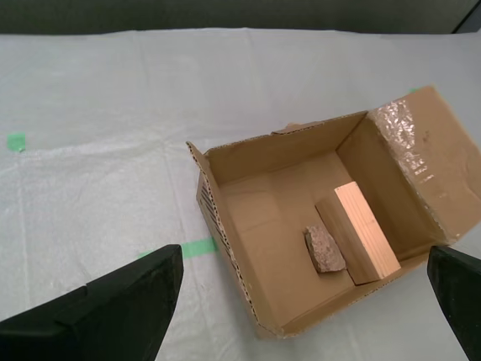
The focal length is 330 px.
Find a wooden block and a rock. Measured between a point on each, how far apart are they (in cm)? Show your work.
Wooden block: pixel (345, 210), depth: about 40.2 cm
Rock: pixel (328, 260), depth: about 41.5 cm
Gap in the image plane: about 6.5 cm
Depth gap = 41.5 - 40.2 = 1.3 cm
Total distance = sqrt(gap in the image plane^2 + depth gap^2) = sqrt(6.5^2 + 1.3^2) = 6.6 cm
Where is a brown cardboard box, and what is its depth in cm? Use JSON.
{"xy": [429, 185], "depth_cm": 38.5}
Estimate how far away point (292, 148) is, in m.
0.428
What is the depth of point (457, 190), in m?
0.371
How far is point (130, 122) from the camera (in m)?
0.444
